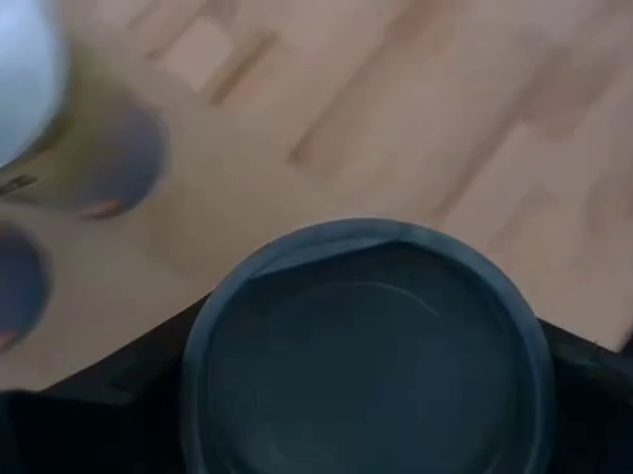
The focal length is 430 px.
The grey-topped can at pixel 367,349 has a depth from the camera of 0.094 m.
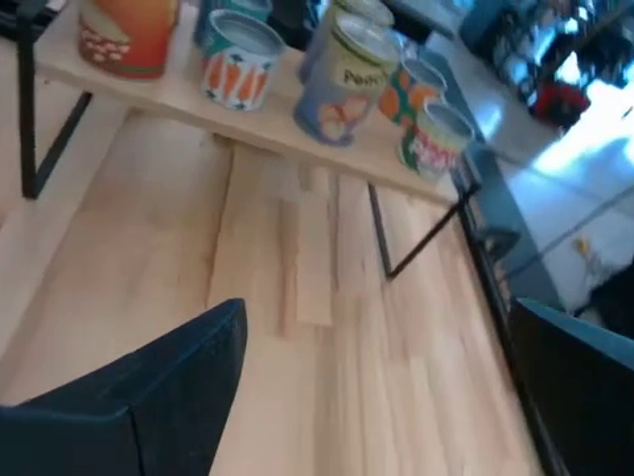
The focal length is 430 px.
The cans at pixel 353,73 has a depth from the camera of 0.365 m.
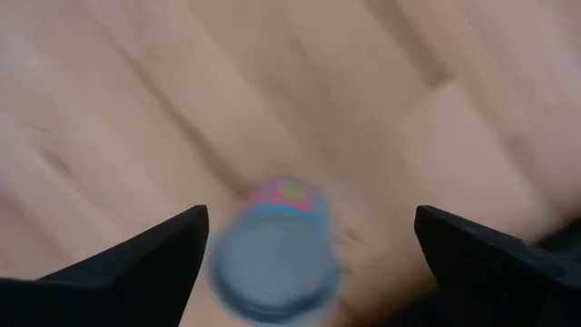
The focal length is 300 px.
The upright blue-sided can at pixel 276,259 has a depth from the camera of 0.146 m.
